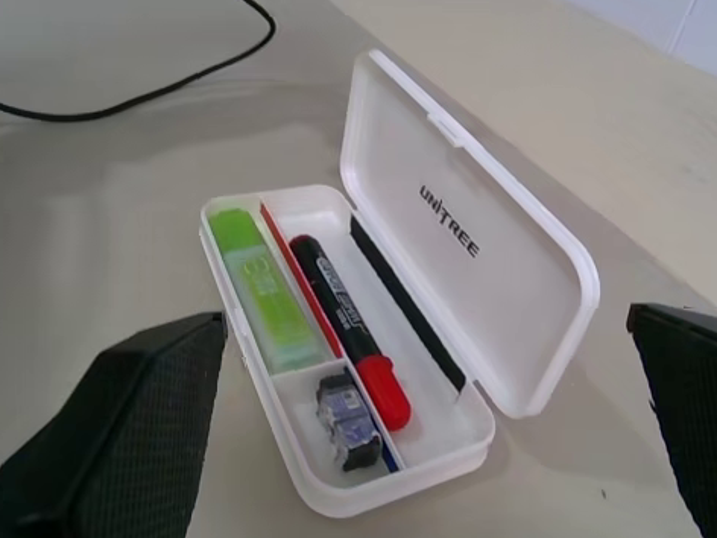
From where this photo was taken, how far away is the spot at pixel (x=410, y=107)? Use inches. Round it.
11

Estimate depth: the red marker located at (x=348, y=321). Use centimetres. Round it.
28

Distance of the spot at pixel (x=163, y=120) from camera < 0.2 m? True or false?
false

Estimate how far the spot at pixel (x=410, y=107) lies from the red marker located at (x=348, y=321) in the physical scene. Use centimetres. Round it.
11

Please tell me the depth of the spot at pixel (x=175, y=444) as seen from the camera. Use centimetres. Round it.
8

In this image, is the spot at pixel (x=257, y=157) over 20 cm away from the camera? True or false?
true

